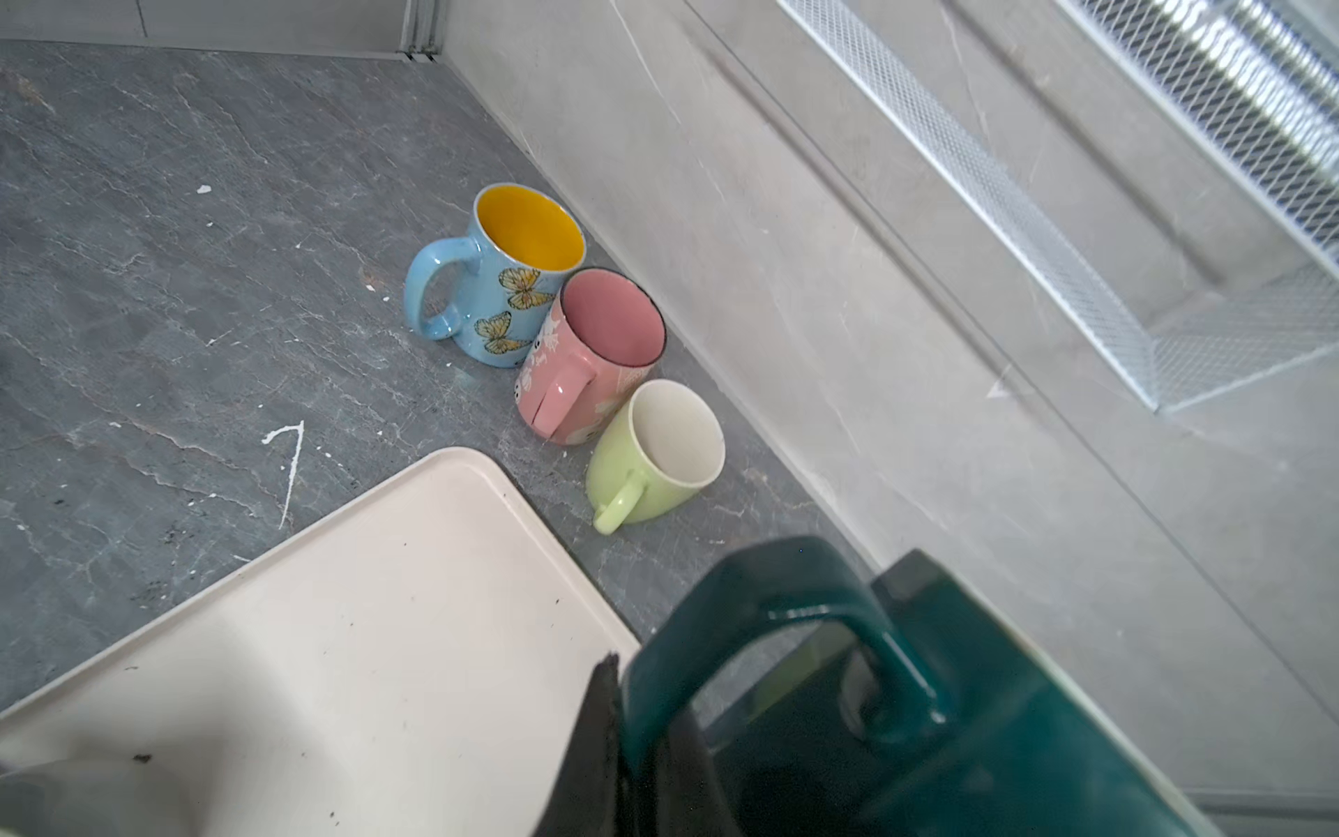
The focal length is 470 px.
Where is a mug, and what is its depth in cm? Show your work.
Position in the image: (485, 323)
Opposite edges: (452, 337), (538, 192)
Size in pixels = √((538 - 452)² + (337 - 192)²) = 169 px
True size ≈ 12.7 cm
Distance from the camera = focal length × true size / size in pixels = 470 × 12.7 / 169 = 35.3 cm
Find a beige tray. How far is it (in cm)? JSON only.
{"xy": [356, 692], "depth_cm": 26.0}
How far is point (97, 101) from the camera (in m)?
0.347
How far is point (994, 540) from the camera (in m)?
0.487
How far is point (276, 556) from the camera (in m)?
0.267
